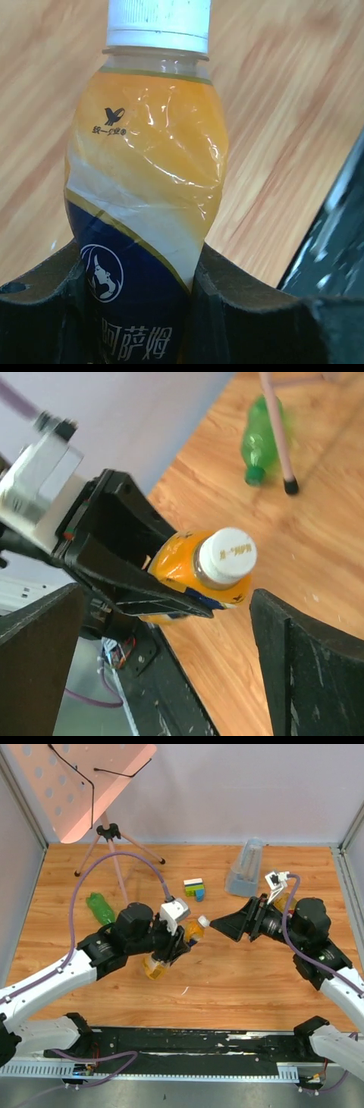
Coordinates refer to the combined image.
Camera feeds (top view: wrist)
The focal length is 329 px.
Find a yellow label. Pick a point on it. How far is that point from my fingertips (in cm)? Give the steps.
Where the fingertips would meet: pixel (139, 223), depth ~ 14.9 cm
Yellow label: pixel (145, 151), depth ~ 7.7 cm
Ahead = object depth - fingertip depth = 7.7 - 14.9 = -7.2 cm
Right of the fingertips ~ 0.2 cm
Down from the fingertips ~ -2.5 cm
Distance = sqrt(ahead**2 + right**2 + down**2) = sqrt((-7.2)**2 + 0.2**2 + (-2.5)**2) = 7.6 cm
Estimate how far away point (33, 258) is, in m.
0.308
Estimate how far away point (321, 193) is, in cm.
37.2
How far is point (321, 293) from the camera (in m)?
0.348
